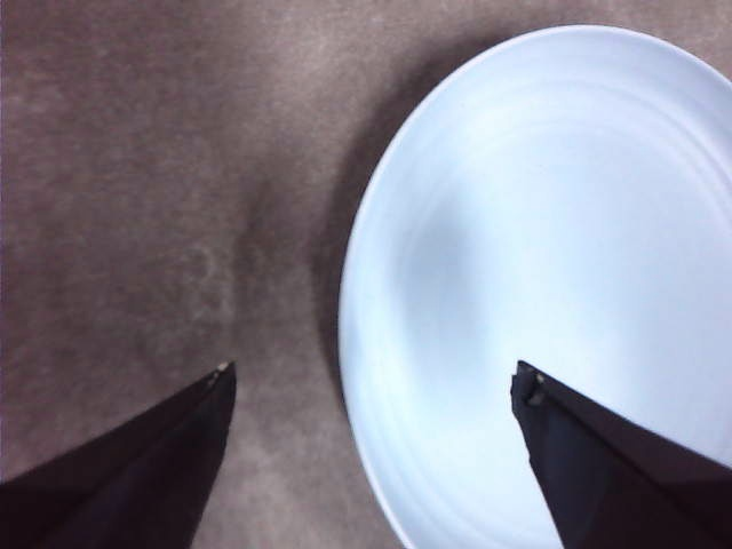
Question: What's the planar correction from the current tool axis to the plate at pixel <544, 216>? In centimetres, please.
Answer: Aligning the claw with the plate at pixel <544, 216> in the gripper's own frame takes 6.0 cm to the right and 2.5 cm up.

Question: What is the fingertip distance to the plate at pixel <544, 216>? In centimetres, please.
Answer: The plate at pixel <544, 216> is located 10.2 cm from the end effector's fingertips.

